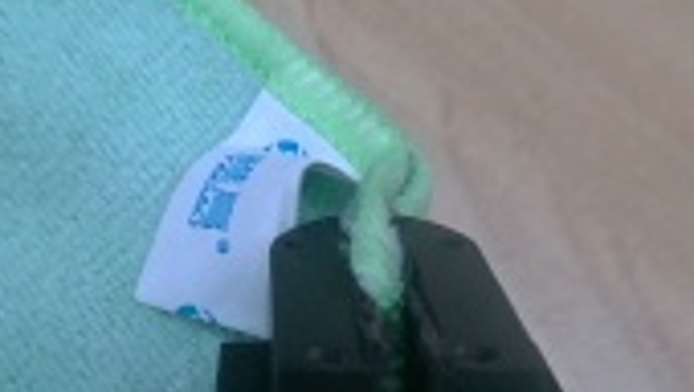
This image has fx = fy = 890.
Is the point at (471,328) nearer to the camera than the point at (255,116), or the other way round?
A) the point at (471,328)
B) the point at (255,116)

A

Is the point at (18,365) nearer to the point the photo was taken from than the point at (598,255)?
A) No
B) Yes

B

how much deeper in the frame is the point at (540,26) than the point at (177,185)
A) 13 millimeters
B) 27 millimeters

B

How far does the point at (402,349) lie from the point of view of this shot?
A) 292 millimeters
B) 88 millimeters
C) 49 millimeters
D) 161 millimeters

B

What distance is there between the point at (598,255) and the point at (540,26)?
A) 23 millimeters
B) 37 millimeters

B

